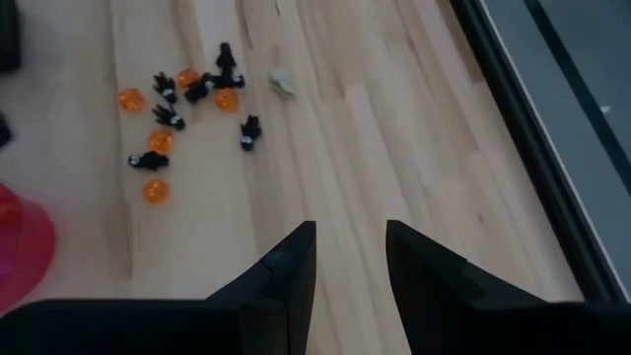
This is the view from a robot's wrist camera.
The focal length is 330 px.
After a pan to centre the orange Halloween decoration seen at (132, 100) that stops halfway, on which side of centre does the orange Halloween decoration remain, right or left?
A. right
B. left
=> B. left
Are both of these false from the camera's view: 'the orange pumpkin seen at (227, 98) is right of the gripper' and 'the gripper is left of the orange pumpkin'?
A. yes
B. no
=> A. yes
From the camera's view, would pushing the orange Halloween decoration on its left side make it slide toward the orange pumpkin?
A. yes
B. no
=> A. yes
